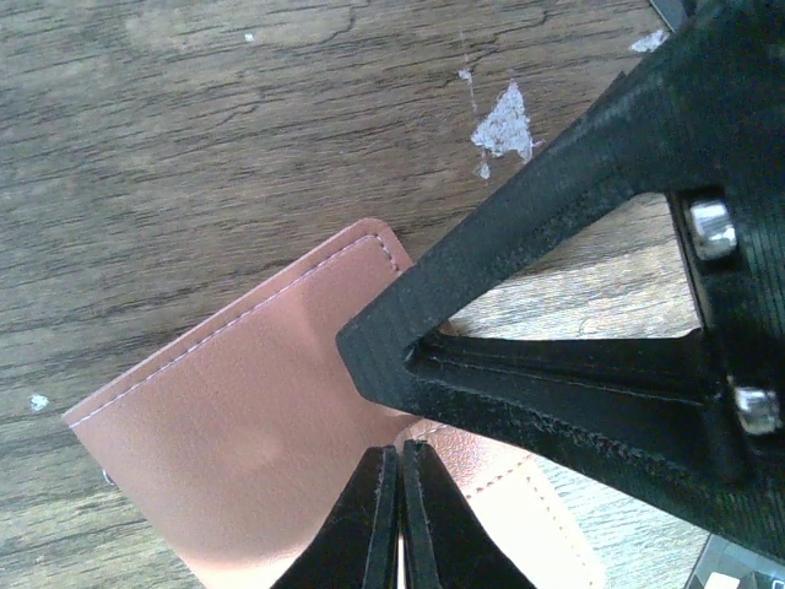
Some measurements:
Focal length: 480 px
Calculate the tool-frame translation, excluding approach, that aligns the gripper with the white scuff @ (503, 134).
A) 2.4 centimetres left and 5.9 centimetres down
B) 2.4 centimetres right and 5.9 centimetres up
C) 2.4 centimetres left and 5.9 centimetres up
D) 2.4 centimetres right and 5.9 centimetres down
B) 2.4 centimetres right and 5.9 centimetres up
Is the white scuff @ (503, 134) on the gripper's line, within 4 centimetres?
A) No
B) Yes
A) No
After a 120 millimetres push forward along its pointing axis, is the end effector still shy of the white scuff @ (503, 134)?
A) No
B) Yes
A) No
